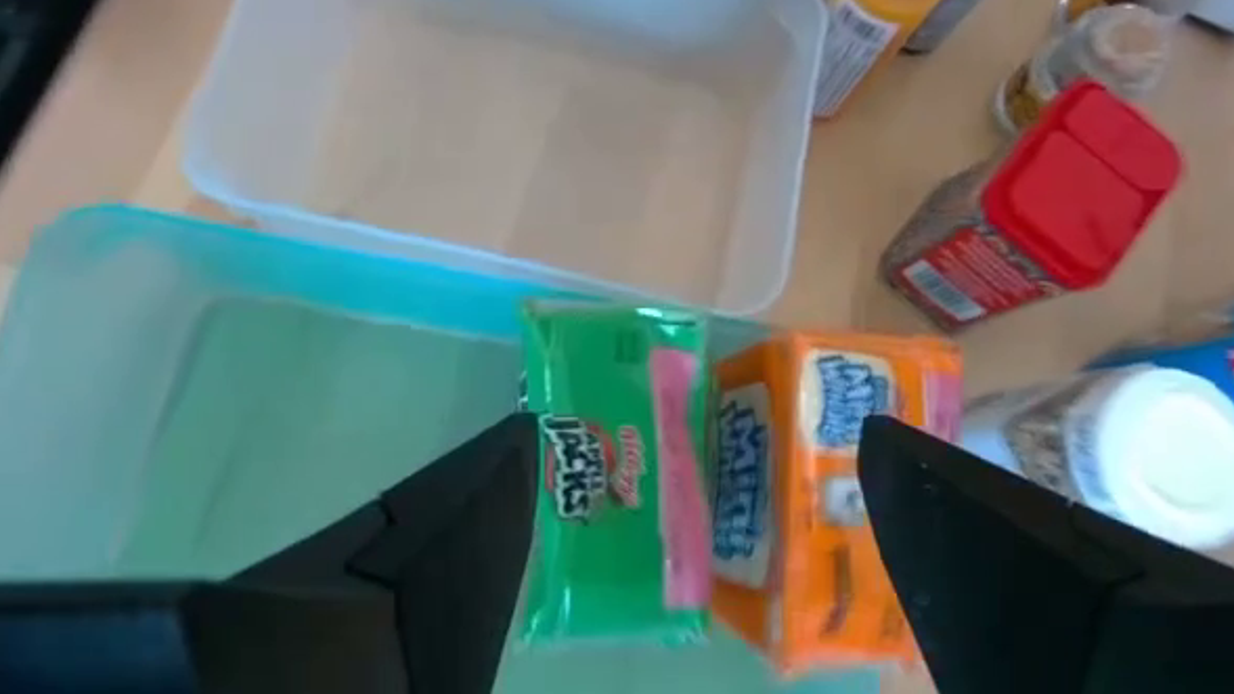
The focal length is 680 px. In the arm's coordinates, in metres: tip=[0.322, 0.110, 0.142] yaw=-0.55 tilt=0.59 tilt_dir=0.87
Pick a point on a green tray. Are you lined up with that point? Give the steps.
Green tray: at (229, 376)
Spot straight below the gripper: (681, 452)
Error right in the picture ≈ -0.148 m
Error up in the picture ≈ 0.031 m
Picture right, in the arm's axes = (cos(yaw), sin(yaw)) = (cos(-0.55), sin(-0.55)) = (0.853, -0.523)
Picture up, in the arm's axes = (-sin(yaw), cos(yaw)) = (0.523, 0.853)
Move = error right × picture right + error up × picture up = -0.148 × (0.853, -0.523) + 0.031 × (0.523, 0.853) = (-0.110, 0.104) m
Goal = tip + move = (0.322, 0.110) + (-0.110, 0.104) = (0.212, 0.214) m
Length of the move = √((-0.110)² + 0.104²) = 0.151 m
Lined up (within 0.02 m)? 0.151 ≥ 0.02, so no
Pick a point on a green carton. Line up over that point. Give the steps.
Green carton: at (610, 506)
Spot straight below the gripper: (681, 452)
Error right in the picture ≈ -0.015 m
Error up in the picture ≈ -0.010 m
Picture right, in the arm's axes = (cos(yaw), sin(yaw)) = (cos(-0.55), sin(-0.55)) = (0.853, -0.523)
Picture up, in the arm's axes = (-sin(yaw), cos(yaw)) = (0.523, 0.853)
Move = error right × picture right + error up × picture up = -0.015 × (0.853, -0.523) + (-0.010) × (0.523, 0.853) = (-0.018, -0.001) m
Goal = tip + move = (0.322, 0.110) + (-0.018, -0.001) = (0.304, 0.109) m
Length of the move = √((-0.018)² + (-0.001)²) = 0.018 m
Lined up before the move (within 0.02 m)? 0.018 < 0.02, so yes
